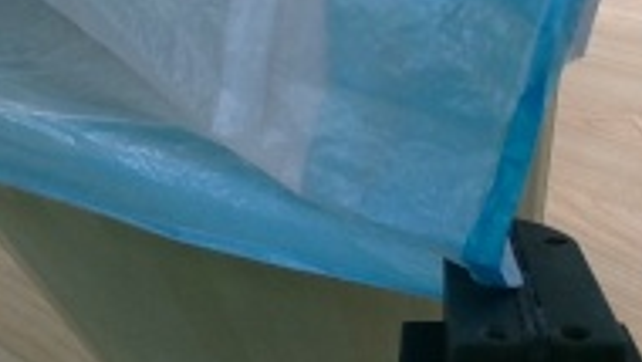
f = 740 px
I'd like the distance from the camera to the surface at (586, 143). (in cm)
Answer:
31.2
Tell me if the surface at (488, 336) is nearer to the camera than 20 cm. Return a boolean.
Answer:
True
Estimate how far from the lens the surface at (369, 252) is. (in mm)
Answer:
113
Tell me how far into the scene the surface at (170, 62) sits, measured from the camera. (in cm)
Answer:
11.6
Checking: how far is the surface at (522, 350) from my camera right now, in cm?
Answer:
7.7
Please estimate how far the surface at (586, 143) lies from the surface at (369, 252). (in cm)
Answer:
22.9
